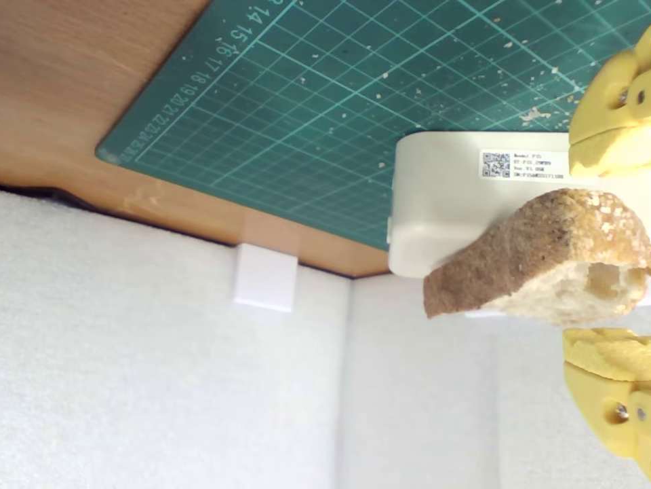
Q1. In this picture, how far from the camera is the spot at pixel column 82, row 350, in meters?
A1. about 0.440 m

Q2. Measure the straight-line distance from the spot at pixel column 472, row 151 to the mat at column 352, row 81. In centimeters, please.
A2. about 7.6 cm

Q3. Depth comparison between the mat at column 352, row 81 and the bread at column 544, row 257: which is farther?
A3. the mat

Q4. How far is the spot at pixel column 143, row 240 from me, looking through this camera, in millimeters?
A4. about 491 mm

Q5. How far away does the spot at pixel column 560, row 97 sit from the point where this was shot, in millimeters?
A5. about 244 mm

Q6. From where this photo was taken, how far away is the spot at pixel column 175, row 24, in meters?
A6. about 0.222 m

